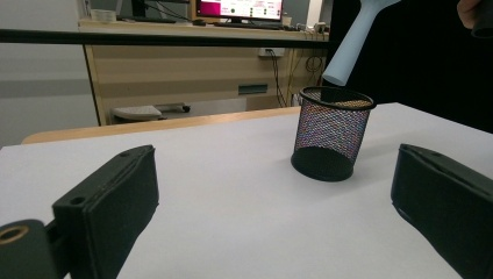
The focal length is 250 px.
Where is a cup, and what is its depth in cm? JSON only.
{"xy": [336, 107], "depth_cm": 26.8}
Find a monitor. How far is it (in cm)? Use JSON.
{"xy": [269, 12], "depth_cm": 174.9}
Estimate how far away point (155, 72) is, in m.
1.346
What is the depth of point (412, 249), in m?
0.221
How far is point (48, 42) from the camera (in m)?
0.840
